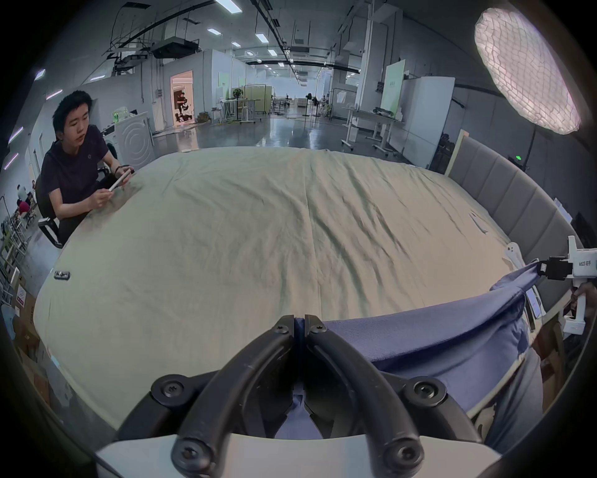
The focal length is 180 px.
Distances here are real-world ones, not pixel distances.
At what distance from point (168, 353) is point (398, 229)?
55.8 centimetres

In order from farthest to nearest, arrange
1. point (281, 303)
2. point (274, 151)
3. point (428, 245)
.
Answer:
point (274, 151) → point (428, 245) → point (281, 303)

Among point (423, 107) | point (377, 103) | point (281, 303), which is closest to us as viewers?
point (281, 303)

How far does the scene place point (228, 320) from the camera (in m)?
0.236

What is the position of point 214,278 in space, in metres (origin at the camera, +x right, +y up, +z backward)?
(-0.147, -0.067, -0.285)

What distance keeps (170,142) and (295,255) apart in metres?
4.847

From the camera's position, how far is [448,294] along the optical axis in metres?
0.287

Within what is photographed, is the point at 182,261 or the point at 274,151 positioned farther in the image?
the point at 274,151

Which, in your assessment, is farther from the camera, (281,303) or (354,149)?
(354,149)

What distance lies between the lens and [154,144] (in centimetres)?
326.2

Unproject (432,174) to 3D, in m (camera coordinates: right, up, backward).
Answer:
(0.872, 0.426, -0.889)

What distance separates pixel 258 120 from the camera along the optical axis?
4.530m

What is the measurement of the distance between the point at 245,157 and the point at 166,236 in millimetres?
537

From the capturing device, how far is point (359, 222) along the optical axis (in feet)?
1.409

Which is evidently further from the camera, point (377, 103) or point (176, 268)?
point (377, 103)

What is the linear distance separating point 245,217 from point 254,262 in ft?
0.450

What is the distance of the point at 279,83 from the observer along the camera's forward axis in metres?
4.924

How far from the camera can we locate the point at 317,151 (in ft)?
2.806

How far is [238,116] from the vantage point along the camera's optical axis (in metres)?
4.547

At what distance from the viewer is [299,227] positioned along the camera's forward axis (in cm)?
39.7

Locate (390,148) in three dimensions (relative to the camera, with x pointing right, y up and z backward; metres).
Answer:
(2.061, 2.066, -3.319)

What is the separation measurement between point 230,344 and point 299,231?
263 mm

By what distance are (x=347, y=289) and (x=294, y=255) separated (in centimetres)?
11.8
